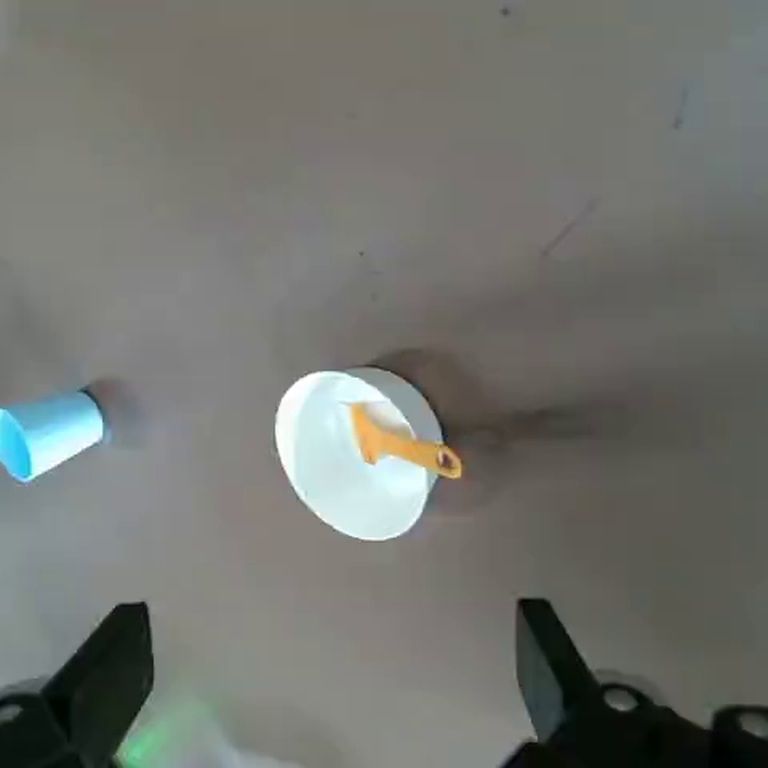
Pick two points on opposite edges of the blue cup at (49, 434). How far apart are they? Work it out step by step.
Actual span: about 6.4 cm
Endpoints: (30, 402), (64, 460)
Apparent span = sqrt((64 - 30)^2 + (460 - 402)^2) = 67 px
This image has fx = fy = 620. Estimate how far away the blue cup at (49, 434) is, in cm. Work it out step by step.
Distance = focal length * actual span / apparent span = 620 * 6.4 / 67 = 59.2 cm
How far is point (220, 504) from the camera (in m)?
0.58
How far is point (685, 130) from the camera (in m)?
0.28
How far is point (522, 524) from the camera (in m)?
0.40
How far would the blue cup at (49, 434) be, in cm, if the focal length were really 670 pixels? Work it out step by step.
Distance = focal length * actual span / apparent span = 670 * 6.4 / 67 = 64.0 cm
